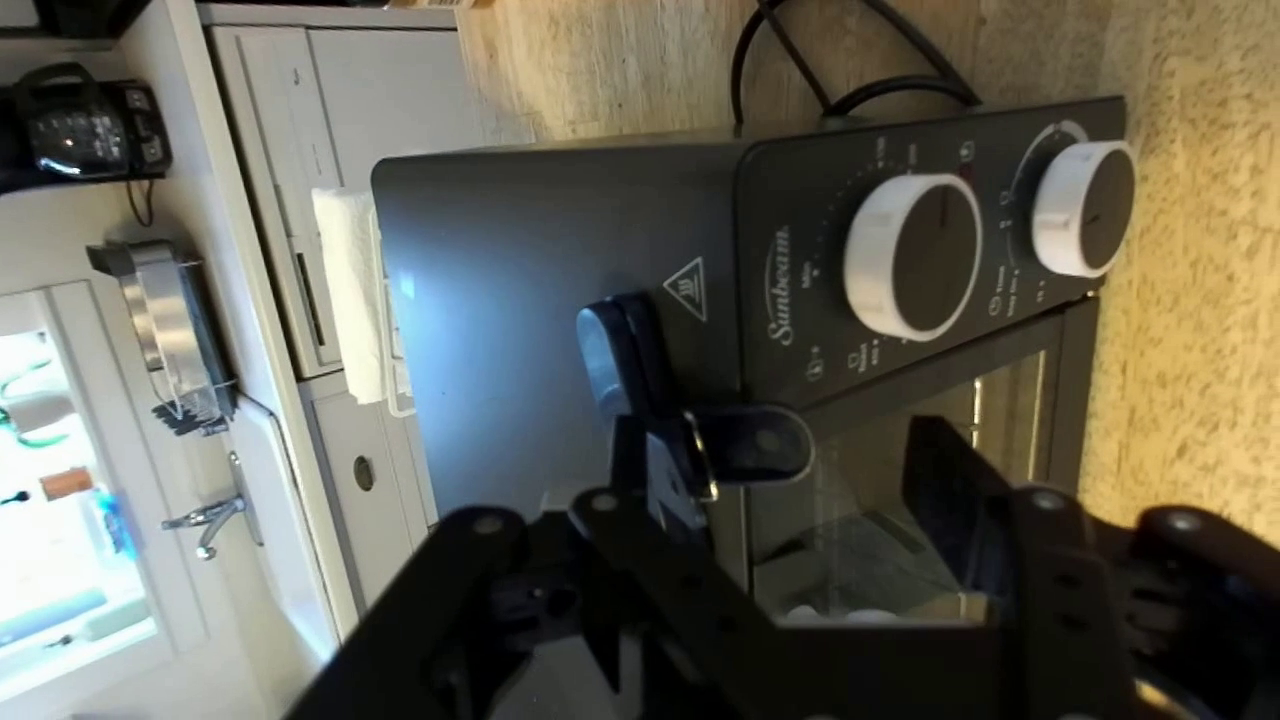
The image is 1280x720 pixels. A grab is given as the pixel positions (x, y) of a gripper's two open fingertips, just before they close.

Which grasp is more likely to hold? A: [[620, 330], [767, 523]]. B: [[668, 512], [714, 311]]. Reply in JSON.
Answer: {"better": "B", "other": "finger_hits_object"}

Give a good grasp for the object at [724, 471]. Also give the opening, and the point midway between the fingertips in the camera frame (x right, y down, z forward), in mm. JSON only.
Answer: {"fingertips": [[640, 463], [698, 353]], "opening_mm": 44, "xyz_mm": [6, 12, 191]}

